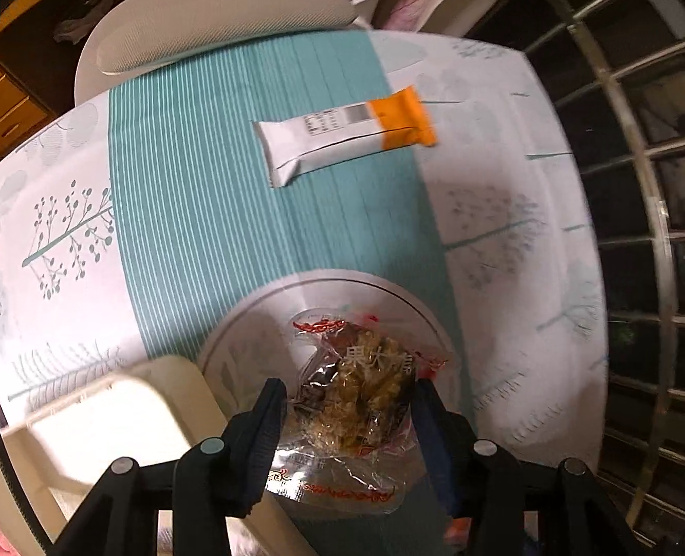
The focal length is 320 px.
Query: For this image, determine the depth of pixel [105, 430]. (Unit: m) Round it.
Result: 0.17 metres or so.
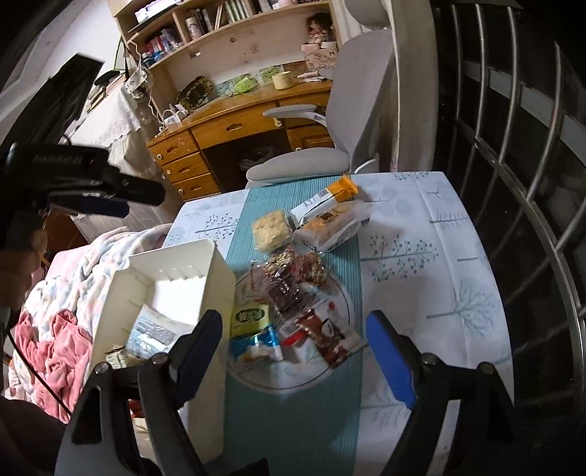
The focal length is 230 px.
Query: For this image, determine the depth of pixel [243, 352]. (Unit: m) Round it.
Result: 0.27 metres or so.
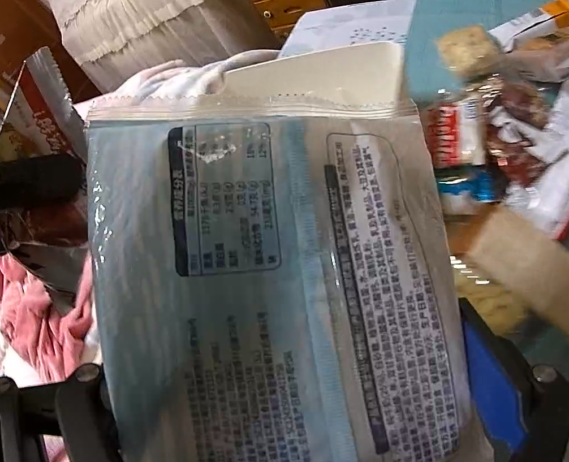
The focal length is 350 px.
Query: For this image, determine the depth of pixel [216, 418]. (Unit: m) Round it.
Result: 0.08 metres or so.
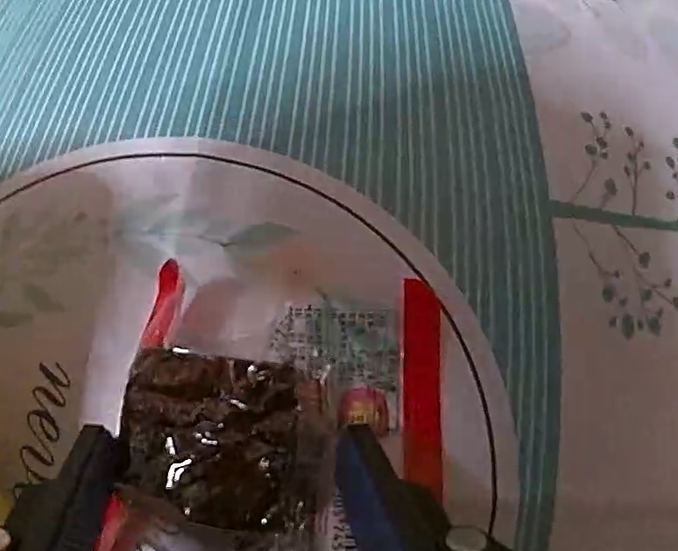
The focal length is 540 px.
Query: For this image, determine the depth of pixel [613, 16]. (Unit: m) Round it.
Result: 0.21 metres or so.
